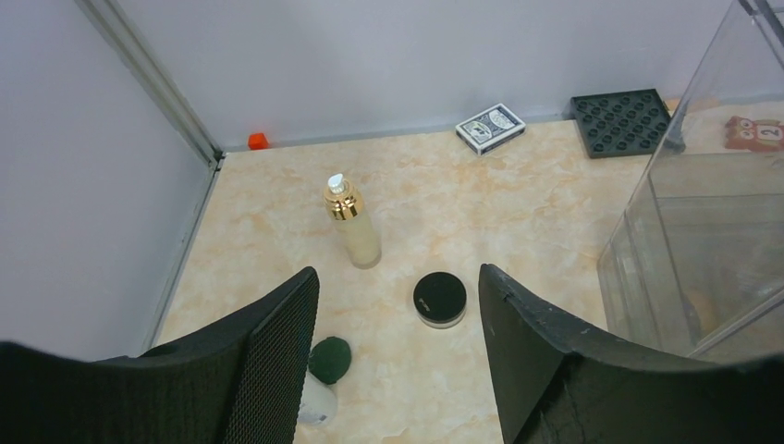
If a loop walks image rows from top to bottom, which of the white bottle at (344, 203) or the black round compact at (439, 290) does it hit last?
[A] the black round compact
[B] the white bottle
[A]
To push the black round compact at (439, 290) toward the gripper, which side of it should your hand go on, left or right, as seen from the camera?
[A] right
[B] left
[A]
